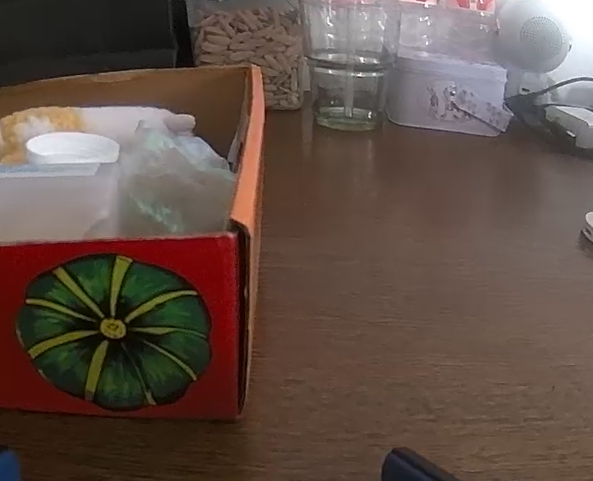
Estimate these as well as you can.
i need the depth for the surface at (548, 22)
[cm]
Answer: 50.4 cm
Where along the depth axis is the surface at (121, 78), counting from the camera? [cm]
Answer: 33.7 cm
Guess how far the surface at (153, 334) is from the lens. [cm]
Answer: 15.4 cm
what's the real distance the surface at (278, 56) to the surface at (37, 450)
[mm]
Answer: 412 mm
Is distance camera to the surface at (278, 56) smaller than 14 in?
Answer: no
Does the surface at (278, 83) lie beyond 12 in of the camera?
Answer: yes
